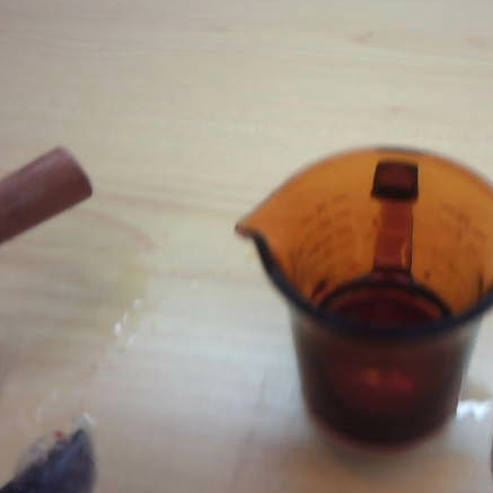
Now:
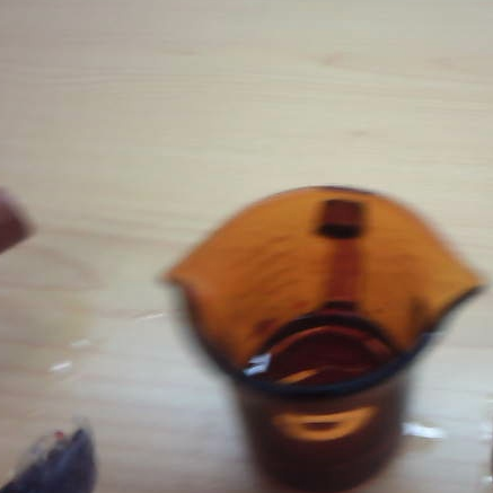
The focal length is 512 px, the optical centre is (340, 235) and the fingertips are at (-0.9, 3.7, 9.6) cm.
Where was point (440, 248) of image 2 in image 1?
out of view
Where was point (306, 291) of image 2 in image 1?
[361, 253]
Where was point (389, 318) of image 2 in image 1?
[442, 282]
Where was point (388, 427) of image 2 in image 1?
[447, 384]
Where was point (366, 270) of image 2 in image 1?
[419, 233]
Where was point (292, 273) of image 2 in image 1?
[349, 234]
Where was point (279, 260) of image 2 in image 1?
[337, 219]
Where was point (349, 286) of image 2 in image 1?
[402, 250]
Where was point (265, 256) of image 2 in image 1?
[325, 215]
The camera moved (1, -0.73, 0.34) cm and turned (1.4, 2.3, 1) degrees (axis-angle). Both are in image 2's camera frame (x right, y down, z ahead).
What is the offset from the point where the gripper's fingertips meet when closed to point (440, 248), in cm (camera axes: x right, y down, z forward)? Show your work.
Match in image 1: out of view, so can't triangulate
Depth ≈ 11.8 cm
Right of the camera = (x − centre x) × depth / focal length = (440 − 340) × 11.8 / 512 = 2.3 cm
Down from the camera = (y − centre y) × depth / focal length = (248 − 235) × 11.8 / 512 = 0.3 cm
From the fingertips = (right, down, depth) − fingertips = (2.3, 0.3, 11.8) − (-0.9, 3.7, 9.6) = (3.2, -3.4, 2.2) cm
Between the fingers? no
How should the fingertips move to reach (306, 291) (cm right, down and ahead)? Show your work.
Match in image 1: (361, 253)
Lens distortion: small
Without the rotation = (361, 253) rotated by (-1.4, -2.3, -1) degrees = (341, 265)
Parallax in x = 341 − 306 = 35 px
Pixels from centre = 341 − 340 = 1 px
Depth = (focal length × move right − pixels from centre × move ahead) / parallax = (512 × 1 − 1 × 0.34) / 35 = (512 − 0.34) / 35 = 511.66 / 35 = 14.6 cm
Right of the camera = (x − centre x) × depth / focal length = (306 − 340) × 14.6 / 512 = -1.0 cm
Down from the camera = (y − centre y) × depth / focal length = (291 − 235) × 14.6 / 512 = 1.6 cm
From the fingertips = (right, down, depth) − fingertips = (-1.0, 1.6, 14.6) − (-0.9, 3.7, 9.6) = (-0.1, -2.1, 5.0) cm
Between the fingers? no
